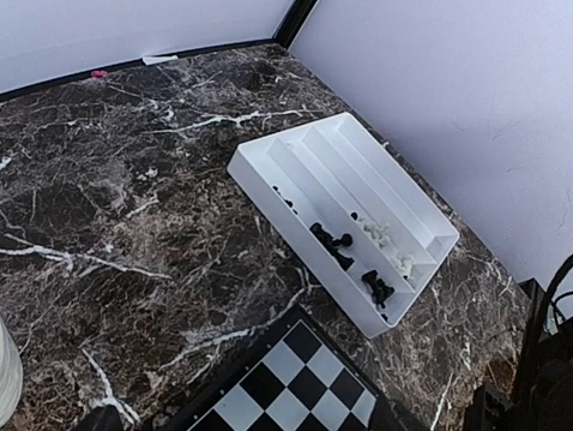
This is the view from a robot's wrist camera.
Quick sanity check: the surface at (367,427) more than 14 centimetres out from the camera? Reply YES or NO.
=> YES
Please report the distance between the lens and the surface at (351,391). Use centimetres. Tell me briefly.
=> 36.5 centimetres or so.
What's the depth of the surface at (265,388) in this frame? Use centimetres. Tell me briefly.
=> 32.5 centimetres.
What's the range from the camera to the surface at (523,225)? Use centimetres. Tell me briefly.
=> That's 71.4 centimetres.
Is the surface at (306,306) at a shallower depth than the surface at (432,91)? Reply YES or NO.
=> YES
depth from camera for the surface at (381,150)
Use centimetres. Tell me briefly.
=> 62.9 centimetres, roughly.
